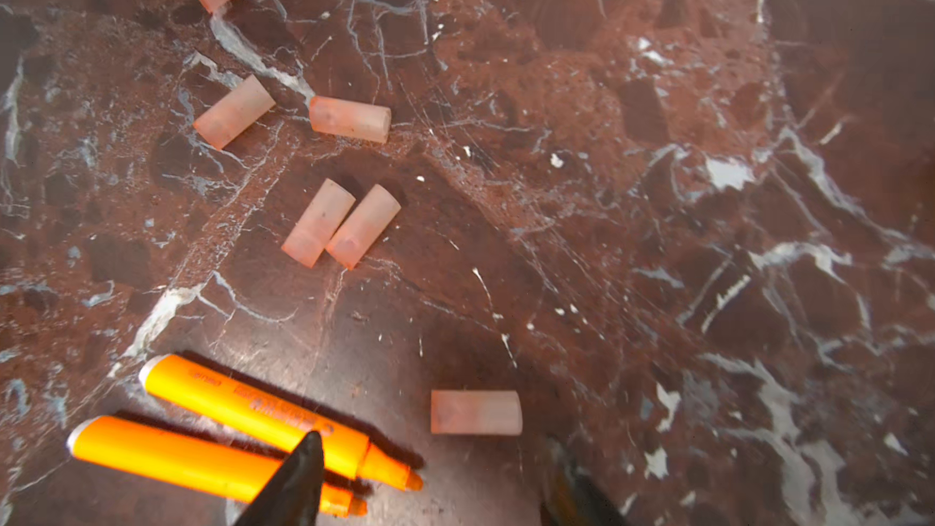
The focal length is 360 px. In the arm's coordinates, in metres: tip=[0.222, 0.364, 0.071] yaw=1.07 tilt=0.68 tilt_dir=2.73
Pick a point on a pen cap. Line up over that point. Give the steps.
Pen cap: pixel (312, 232)
Spot straight below the gripper: (432, 401)
Error right in the picture ≈ -0.051 m
Error up in the picture ≈ 0.067 m
Picture right, in the arm's axes = (cos(yaw), sin(yaw)) = (cos(1.07), sin(1.07)) = (0.480, 0.877)
Picture up, in the arm's axes = (-sin(yaw), cos(yaw)) = (-0.877, 0.480)
Move = error right × picture right + error up × picture up = -0.051 × (0.480, 0.877) + 0.067 × (-0.877, 0.480) = (-0.083, -0.013) m
Target = tip + move = (0.222, 0.364) + (-0.083, -0.013) = (0.139, 0.351) m
Length of the move = √((-0.083)² + (-0.013)²) = 0.084 m
Already lined up (within 0.02 m)? 0.084 ≥ 0.02, so no
